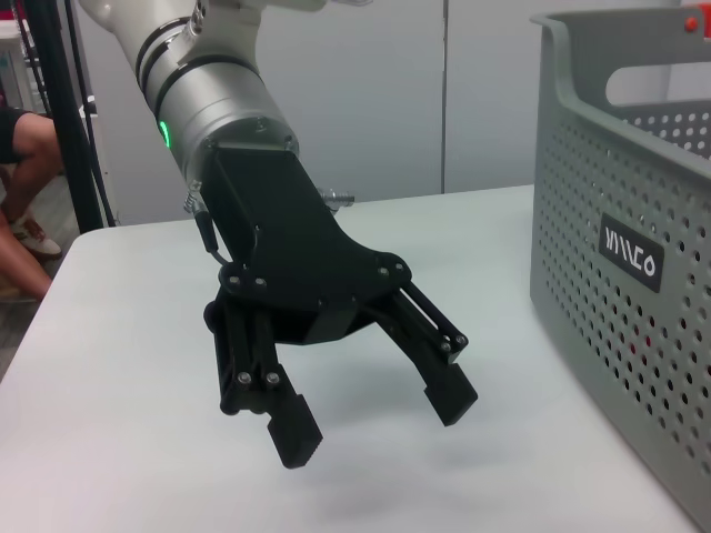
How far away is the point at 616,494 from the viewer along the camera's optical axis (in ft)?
1.05

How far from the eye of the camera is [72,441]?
374mm

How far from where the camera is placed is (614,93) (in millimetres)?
761

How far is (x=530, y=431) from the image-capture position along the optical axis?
1.197ft

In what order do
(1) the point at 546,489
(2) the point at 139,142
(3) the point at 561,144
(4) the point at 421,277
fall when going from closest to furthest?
1. (1) the point at 546,489
2. (3) the point at 561,144
3. (4) the point at 421,277
4. (2) the point at 139,142

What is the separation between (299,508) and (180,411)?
109 mm

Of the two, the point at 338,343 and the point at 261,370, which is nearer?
the point at 261,370

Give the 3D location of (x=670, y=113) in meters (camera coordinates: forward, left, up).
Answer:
(0.482, -0.219, 0.112)

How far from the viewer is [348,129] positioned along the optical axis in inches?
30.42

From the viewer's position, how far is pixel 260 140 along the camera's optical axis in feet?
1.08

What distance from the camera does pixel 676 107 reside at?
0.48m

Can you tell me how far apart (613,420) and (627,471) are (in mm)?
29

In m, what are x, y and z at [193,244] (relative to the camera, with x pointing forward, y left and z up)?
(0.616, 0.154, 0.024)

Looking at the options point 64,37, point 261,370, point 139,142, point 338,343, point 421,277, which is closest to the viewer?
point 261,370

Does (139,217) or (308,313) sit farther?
(139,217)

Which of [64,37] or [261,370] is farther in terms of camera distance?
[64,37]

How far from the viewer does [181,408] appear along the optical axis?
39.7 cm

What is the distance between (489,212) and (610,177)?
0.33 metres

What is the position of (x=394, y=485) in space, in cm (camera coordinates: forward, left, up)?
(33.3, -1.6, -10.6)

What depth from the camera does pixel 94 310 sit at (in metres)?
0.51

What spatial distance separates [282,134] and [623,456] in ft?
0.78

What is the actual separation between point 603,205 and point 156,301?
338mm

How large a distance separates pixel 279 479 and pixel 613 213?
0.695 ft
